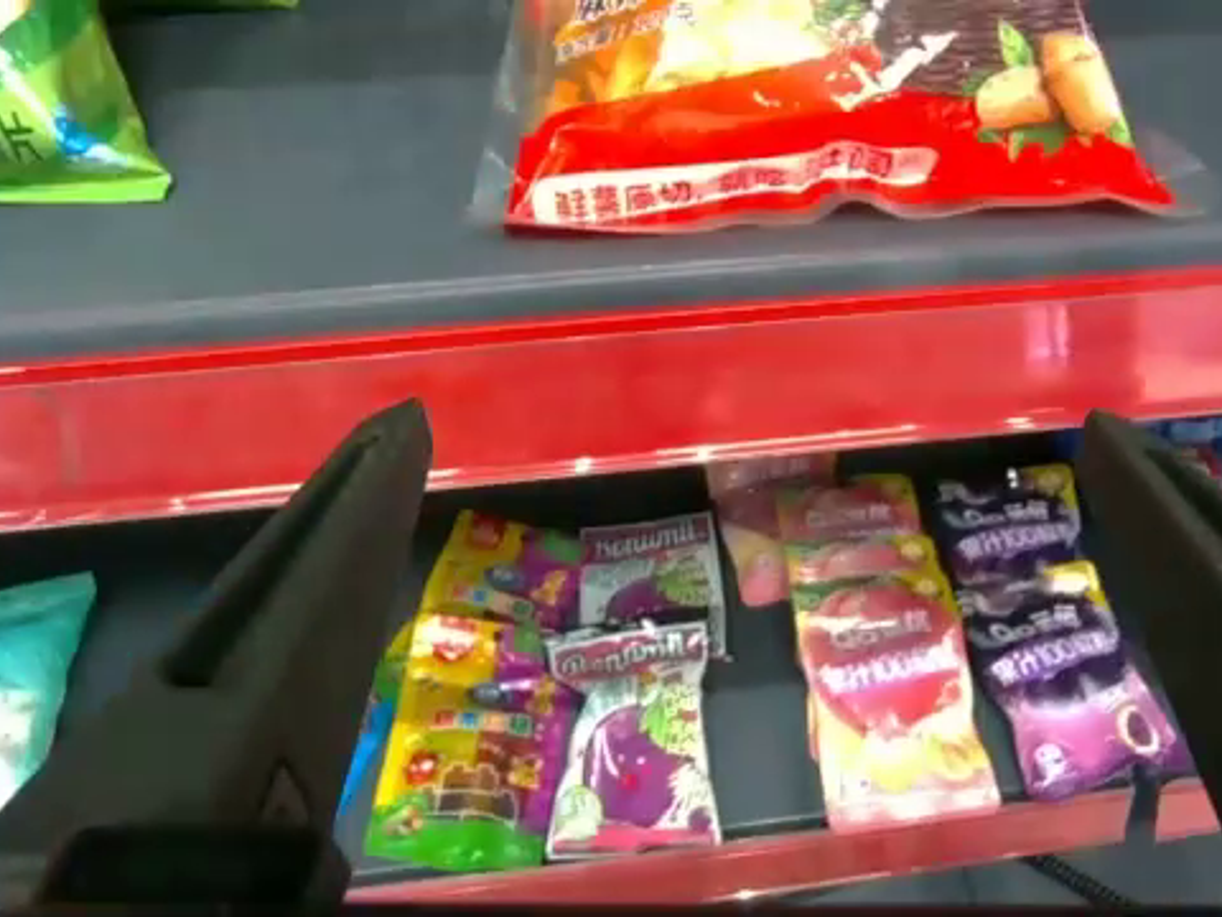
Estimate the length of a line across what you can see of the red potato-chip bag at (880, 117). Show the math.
Real size ~ 15.6 cm
Endpoints: (530, 117), (1123, 117)
Size in pixels = 1123 - 530 = 593 px
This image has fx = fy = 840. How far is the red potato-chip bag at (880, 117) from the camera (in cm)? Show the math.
Distance from the camera = focal length * real size / size in pixels = 840 * 15.6 / 593 = 22.1 cm
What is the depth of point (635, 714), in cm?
53.7
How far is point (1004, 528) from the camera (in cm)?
65.1
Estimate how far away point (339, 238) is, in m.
0.219
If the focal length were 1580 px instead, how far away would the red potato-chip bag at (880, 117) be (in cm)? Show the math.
Distance from the camera = focal length * real size / size in pixels = 1580 * 15.6 / 593 = 41.6 cm
